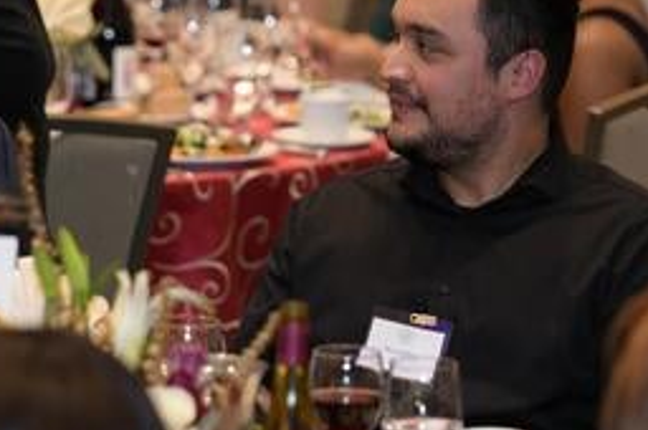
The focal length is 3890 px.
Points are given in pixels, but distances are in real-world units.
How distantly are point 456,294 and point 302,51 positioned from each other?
3.18 m

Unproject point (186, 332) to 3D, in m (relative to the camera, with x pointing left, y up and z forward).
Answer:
(0.15, -0.13, 4.35)

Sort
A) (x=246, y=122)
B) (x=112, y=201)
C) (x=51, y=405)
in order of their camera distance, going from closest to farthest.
1. (x=51, y=405)
2. (x=112, y=201)
3. (x=246, y=122)

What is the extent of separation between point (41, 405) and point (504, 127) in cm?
263

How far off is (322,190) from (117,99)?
8.12ft

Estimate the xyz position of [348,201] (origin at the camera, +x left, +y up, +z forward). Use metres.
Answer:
(-0.04, 0.02, 5.67)

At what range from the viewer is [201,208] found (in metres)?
7.35

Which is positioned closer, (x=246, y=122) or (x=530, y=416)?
(x=530, y=416)

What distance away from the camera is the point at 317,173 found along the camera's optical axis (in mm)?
7569

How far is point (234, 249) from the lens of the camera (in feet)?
24.3

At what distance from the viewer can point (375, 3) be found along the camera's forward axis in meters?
10.4

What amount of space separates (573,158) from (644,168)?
130 centimetres

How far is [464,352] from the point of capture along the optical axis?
5449 mm

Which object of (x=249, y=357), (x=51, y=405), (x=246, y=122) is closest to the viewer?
(x=51, y=405)

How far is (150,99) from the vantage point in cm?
820

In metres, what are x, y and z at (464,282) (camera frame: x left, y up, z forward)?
(-0.20, -0.09, 5.49)

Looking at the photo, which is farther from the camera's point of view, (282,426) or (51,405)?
(282,426)

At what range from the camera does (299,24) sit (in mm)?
8610

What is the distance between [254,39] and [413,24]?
2.63 metres

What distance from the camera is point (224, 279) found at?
24.2 feet

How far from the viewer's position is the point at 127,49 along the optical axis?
26.9ft

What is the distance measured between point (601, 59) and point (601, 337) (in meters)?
1.98

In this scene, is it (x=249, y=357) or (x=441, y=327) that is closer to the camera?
(x=249, y=357)
